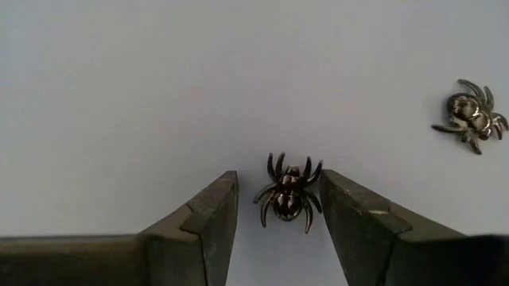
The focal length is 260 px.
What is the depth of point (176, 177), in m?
0.11
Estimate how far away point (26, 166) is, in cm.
11.1
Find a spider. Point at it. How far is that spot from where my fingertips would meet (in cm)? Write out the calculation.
Where the fingertips would meet: pixel (279, 186), depth ≈ 10.9 cm
Spider: pixel (474, 121), depth ≈ 10.8 cm
Ahead = object depth - fingertip depth = 10.8 - 10.9 = -0.1 cm
Right of the fingertips ≈ 8.2 cm
Down from the fingertips ≈ -2.7 cm
Distance = √(ahead² + right² + down²) = √((-0.1)² + 8.2² + (-2.7)²) = 8.6 cm
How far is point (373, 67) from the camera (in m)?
0.11
